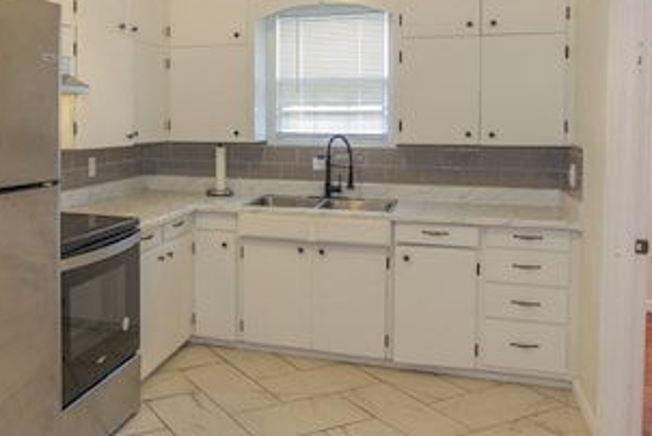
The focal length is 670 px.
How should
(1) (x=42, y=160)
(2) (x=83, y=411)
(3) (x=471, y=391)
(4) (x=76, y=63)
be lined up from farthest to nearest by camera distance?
1. (3) (x=471, y=391)
2. (4) (x=76, y=63)
3. (2) (x=83, y=411)
4. (1) (x=42, y=160)

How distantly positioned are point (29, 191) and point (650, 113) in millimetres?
2455

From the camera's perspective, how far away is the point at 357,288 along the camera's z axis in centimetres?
399

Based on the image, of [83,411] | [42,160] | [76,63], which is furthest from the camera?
[76,63]

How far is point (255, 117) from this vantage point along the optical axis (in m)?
4.30

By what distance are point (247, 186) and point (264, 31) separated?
1.06 metres

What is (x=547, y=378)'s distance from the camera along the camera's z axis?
3.96m

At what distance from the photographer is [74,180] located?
380 cm

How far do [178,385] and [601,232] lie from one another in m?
2.16

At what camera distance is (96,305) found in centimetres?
276

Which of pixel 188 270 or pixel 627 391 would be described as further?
pixel 188 270

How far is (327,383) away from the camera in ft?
12.5

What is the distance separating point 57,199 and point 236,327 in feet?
6.96

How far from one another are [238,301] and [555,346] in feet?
5.65

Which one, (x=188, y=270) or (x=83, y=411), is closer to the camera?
(x=83, y=411)

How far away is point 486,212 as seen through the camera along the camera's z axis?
4027mm

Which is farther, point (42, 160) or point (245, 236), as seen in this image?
point (245, 236)

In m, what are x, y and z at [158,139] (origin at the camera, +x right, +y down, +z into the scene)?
(-1.09, -0.51, 4.23)

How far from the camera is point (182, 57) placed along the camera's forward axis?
14.1 ft

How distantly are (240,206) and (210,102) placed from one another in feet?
2.50

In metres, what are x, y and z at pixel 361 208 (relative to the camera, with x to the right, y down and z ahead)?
(0.19, -0.07, 4.30)

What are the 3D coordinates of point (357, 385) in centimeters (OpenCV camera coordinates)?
(13, 88, 381)

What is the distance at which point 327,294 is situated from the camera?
4.02m
